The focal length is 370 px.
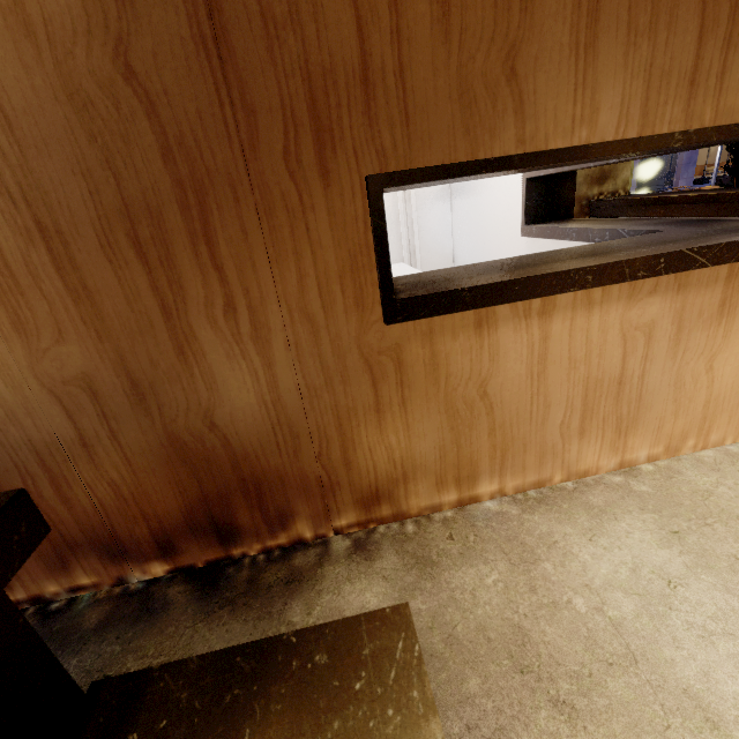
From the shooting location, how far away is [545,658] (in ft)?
4.33

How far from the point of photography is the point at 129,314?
1.38 meters

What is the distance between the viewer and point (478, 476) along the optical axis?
76.9 inches

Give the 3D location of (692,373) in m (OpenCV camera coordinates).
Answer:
(1.68, 0.02, 1.92)

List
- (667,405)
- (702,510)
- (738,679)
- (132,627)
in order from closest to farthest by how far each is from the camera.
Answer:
(738,679) → (132,627) → (702,510) → (667,405)

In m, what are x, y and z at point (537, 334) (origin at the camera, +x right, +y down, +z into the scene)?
(0.77, -0.16, 1.69)

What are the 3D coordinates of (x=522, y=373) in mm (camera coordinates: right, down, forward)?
(728, 19, 1758)

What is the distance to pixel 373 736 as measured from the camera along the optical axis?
0.57 metres

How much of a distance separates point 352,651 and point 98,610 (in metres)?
1.74

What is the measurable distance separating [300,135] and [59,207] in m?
0.84

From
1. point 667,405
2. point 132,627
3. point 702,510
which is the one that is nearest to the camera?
point 132,627

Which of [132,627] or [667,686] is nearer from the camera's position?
[667,686]

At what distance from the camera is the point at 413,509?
1970mm

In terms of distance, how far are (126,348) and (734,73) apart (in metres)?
2.55

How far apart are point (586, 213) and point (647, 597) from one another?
5714mm

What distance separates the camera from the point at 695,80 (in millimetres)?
1392

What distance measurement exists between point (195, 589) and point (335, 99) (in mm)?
2151

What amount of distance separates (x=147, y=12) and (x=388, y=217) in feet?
14.0

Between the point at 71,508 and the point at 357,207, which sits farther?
the point at 71,508

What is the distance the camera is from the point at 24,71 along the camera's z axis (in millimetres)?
1087

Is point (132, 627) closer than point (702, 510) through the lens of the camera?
Yes

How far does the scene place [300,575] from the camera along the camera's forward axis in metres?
1.76

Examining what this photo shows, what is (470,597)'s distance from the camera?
1555mm
